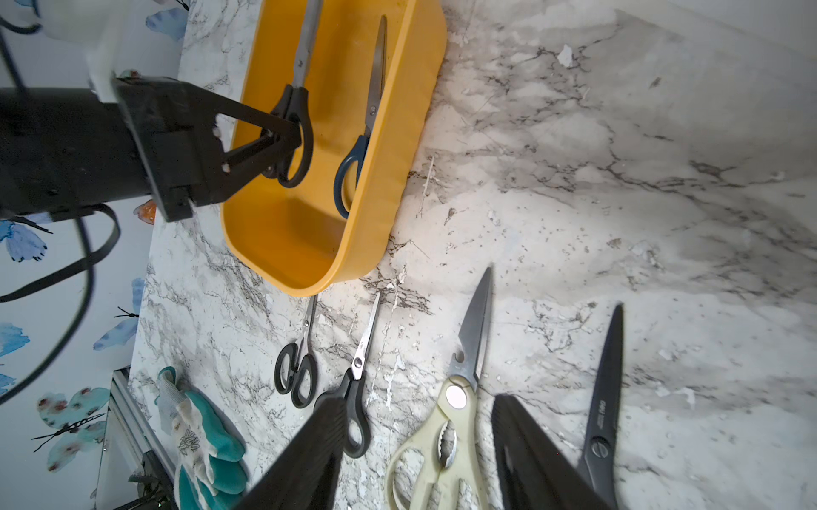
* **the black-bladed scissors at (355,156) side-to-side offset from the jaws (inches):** left: 1.9
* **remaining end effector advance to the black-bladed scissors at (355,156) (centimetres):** 18.7
